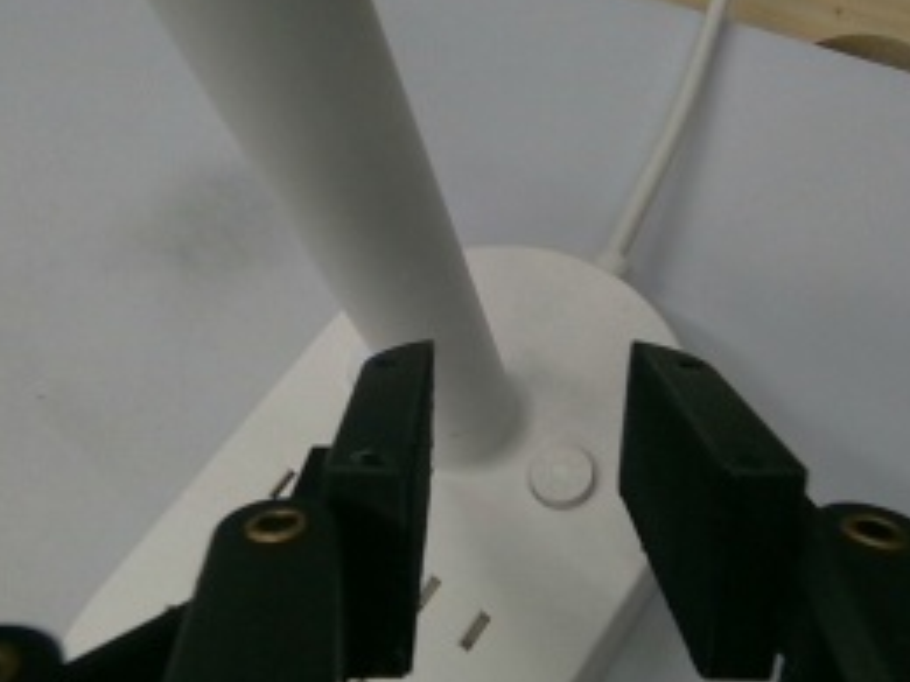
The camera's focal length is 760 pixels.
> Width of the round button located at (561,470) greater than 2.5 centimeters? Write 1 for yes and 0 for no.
0
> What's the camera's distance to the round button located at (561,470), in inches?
Approx. 6.2 inches.
